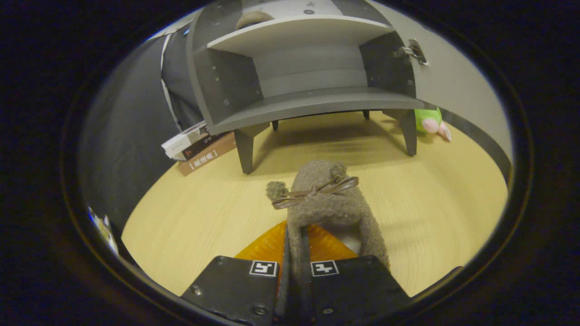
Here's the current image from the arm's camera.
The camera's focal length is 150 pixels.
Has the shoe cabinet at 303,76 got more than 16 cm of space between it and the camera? yes
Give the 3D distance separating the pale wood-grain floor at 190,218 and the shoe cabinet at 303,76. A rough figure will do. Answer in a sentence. It's about 52 cm.
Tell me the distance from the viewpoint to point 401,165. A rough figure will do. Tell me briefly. About 21 cm.
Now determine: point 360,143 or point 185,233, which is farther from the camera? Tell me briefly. Point 360,143, by depth.
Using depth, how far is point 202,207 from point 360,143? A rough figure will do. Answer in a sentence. It's about 37 cm.
